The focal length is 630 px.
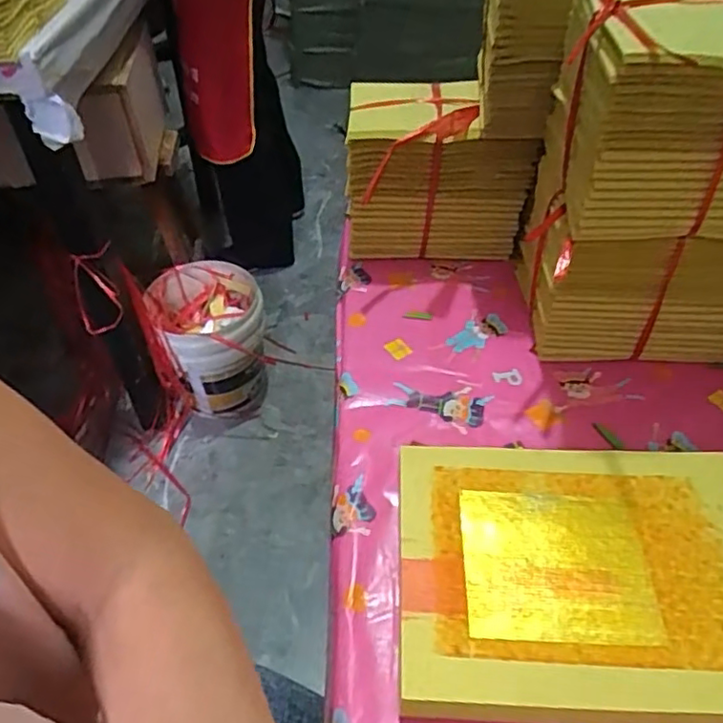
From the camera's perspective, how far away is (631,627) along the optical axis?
1.169ft

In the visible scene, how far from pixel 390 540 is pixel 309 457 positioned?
3.163 feet

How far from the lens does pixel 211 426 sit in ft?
4.623

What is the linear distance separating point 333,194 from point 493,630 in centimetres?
174.7

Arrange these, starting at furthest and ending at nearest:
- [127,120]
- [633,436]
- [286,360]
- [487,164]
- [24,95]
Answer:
[286,360]
[127,120]
[24,95]
[487,164]
[633,436]

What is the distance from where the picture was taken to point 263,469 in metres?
1.354

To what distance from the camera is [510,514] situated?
402 mm

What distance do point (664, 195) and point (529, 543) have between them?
23.2cm

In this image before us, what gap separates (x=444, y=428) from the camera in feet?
1.572

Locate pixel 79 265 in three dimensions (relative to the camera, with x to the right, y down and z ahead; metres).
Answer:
(-0.482, -0.165, 1.060)

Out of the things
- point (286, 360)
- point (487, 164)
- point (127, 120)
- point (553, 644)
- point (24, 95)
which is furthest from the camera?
point (286, 360)

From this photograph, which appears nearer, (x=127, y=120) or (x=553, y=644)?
(x=553, y=644)

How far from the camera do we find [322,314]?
1.629 metres

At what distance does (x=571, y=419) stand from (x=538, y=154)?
8.59 inches

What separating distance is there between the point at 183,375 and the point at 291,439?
280mm

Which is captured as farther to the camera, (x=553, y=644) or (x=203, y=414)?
(x=203, y=414)

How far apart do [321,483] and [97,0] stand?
1.075 metres

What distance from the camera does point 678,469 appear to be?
16.61 inches

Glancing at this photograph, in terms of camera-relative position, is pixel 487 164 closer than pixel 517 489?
No

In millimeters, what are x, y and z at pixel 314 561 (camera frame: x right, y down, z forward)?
(-86, 365, 1157)

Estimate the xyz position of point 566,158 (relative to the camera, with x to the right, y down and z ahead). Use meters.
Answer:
(0.144, -0.143, 0.439)

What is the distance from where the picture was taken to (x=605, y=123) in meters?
0.359

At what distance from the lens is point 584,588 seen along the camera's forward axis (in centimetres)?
37.0
